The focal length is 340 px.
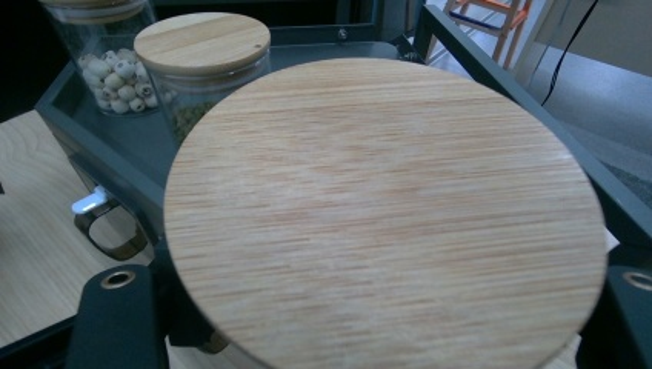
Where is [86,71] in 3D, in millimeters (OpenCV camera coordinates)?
(-188, -89, 262)

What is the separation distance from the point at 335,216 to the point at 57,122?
11.52 inches

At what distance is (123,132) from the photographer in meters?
0.277

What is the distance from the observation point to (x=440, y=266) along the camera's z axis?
0.201ft

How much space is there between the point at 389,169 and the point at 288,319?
3.8 centimetres

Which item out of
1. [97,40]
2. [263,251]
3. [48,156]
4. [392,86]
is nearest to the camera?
[263,251]

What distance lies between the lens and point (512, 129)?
0.081 m

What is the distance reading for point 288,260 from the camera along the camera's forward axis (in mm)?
62

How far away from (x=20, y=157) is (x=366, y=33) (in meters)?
0.492

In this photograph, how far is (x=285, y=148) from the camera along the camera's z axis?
7.7 centimetres

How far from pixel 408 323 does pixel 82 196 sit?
1.499ft

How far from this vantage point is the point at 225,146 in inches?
3.05

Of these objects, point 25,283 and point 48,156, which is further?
point 48,156

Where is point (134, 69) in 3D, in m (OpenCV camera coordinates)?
(-0.151, -0.090, 0.263)

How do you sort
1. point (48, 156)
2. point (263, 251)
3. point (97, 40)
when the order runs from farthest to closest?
point (48, 156), point (97, 40), point (263, 251)

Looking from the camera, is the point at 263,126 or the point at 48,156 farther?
the point at 48,156

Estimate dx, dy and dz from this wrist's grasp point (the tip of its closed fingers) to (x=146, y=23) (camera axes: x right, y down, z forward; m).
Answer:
(-0.144, -0.128, 0.139)

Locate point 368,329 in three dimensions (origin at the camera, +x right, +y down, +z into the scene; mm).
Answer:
(7, 24, 55)

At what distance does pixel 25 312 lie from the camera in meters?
0.300

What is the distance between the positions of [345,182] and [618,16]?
6.116 feet

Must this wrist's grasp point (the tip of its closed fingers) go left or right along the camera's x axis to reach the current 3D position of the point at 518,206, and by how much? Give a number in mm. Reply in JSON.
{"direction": "right", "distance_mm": 31}

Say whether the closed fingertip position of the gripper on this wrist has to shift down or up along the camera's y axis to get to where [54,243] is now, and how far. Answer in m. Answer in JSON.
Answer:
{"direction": "down", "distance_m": 0.056}

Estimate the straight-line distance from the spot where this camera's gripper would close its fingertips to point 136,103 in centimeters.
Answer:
24.7

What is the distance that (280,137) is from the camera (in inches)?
3.11

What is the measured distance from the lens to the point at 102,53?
251 millimetres

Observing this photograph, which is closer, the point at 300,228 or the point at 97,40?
the point at 300,228
